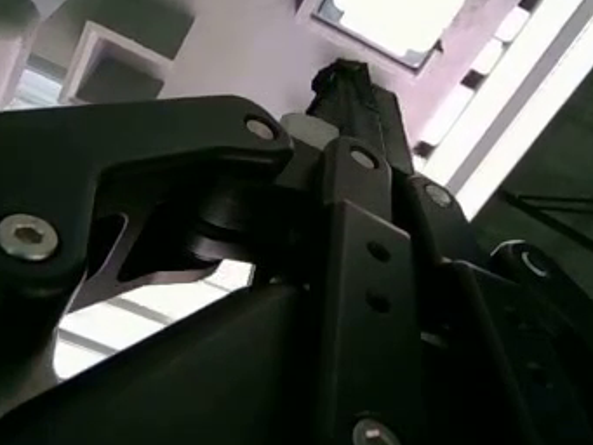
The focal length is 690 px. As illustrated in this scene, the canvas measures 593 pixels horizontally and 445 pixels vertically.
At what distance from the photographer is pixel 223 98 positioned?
0.397 ft

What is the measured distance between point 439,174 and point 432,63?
71 millimetres

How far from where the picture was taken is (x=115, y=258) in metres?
0.102

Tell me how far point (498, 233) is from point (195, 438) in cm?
136.0

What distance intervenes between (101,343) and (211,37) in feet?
0.671

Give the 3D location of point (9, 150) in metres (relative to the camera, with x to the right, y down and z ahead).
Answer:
(-0.036, -0.009, 0.086)

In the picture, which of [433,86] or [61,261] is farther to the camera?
[433,86]

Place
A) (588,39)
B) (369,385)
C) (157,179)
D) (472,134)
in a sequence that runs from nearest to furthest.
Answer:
(369,385)
(157,179)
(588,39)
(472,134)

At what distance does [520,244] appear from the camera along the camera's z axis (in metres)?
0.125

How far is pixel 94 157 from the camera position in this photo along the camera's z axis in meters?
0.092

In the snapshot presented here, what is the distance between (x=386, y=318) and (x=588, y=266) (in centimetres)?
144.2

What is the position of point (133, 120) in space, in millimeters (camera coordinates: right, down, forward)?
(-25, -15, 103)

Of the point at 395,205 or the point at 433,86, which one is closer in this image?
the point at 395,205

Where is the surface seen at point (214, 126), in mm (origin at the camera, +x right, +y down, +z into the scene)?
(-13, -16, 112)

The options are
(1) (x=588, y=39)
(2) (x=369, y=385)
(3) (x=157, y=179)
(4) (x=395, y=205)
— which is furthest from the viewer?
(1) (x=588, y=39)

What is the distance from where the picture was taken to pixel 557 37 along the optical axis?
0.275 metres

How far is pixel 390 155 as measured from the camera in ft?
0.462

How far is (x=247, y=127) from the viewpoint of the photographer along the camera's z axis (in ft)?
0.382

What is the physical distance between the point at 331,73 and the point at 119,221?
0.081 m

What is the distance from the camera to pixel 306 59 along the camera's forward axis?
0.281 m

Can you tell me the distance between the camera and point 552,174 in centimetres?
129.2

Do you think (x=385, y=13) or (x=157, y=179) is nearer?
(x=157, y=179)
